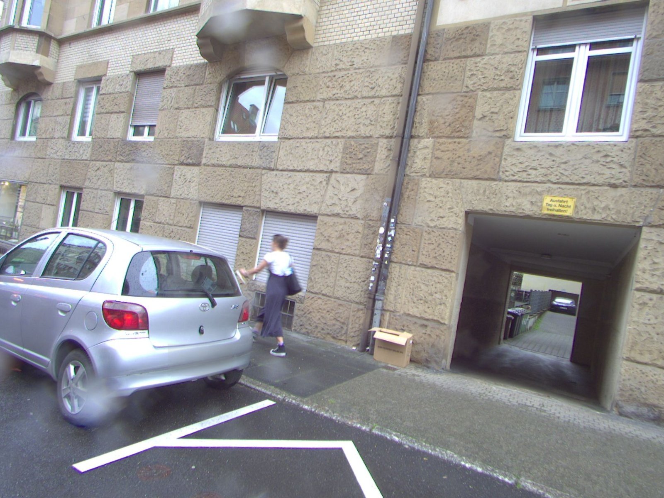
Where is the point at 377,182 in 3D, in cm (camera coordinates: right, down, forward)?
(79, -109, 700)

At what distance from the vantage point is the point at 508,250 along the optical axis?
35.2 ft

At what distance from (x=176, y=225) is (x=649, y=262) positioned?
887 cm

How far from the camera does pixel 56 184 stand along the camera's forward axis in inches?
506

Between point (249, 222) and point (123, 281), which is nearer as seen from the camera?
point (123, 281)

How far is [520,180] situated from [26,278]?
20.3ft

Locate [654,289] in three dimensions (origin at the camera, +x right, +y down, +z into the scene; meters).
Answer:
(3.91, 0.47, 4.87)

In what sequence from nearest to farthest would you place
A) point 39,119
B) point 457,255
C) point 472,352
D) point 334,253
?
point 457,255
point 334,253
point 472,352
point 39,119

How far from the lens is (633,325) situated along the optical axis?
4.95 m

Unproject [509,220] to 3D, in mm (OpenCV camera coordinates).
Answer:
(2814, -432, 6438)

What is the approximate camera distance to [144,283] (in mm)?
3584

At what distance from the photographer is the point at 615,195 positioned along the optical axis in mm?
5205

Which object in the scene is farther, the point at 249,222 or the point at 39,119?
the point at 39,119

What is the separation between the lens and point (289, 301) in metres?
6.00

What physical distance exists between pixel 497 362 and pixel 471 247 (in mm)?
4748

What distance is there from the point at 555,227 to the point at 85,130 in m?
13.7

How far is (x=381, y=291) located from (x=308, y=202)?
224 cm

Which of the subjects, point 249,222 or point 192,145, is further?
point 192,145

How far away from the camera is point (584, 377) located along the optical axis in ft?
33.2

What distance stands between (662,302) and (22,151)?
1777 centimetres

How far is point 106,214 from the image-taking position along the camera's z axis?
11219mm

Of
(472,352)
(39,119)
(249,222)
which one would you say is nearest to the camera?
(249,222)

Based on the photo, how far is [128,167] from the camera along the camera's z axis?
10.9 m
